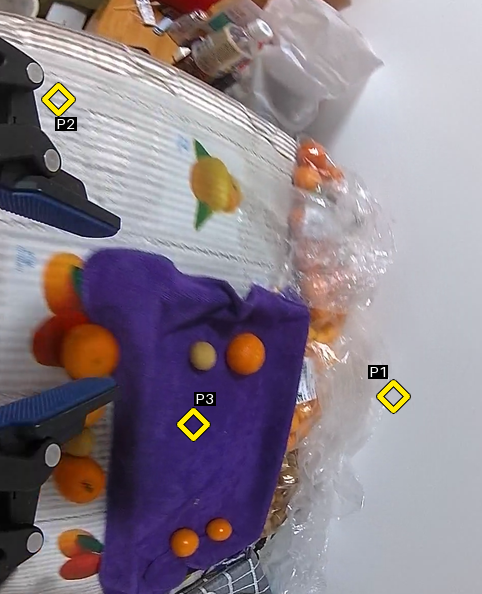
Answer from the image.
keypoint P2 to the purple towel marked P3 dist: 31 cm
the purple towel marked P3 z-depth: 28 cm
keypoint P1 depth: 40 cm
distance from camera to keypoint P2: 17 cm
